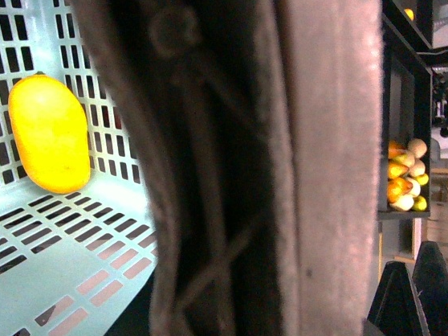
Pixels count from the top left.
Judging by the image, how wide do you think the mango is in millimeters? Tell me briefly. -> Probably around 61 millimeters.
How long does the mango measure from end to end in millimeters? Tell me briefly. -> About 108 millimeters, I think.
